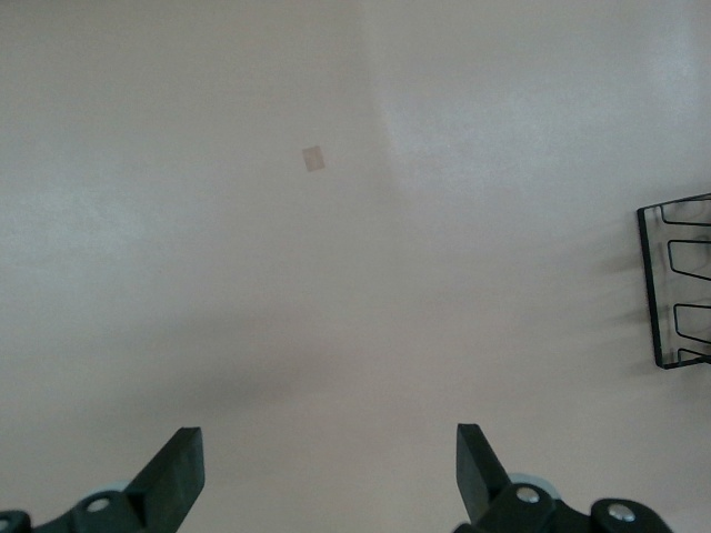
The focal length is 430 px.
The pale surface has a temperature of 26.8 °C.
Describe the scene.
A plain, pale, slightly shiny surface fills most of the view, with a small pinkish square mark on it. A black wire rack is partly visible at the right edge. Two dark gripper fingers reach in from the bottom.
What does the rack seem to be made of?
Black-coated metal wire
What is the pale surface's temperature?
26.8 °C
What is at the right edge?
A black wire rack
I need to know which is nearer the camera, pixel (264, 242) or pixel (116, 502).
pixel (116, 502)
i need the depth for the holder located at (678, 283)
about 58.2 centimetres
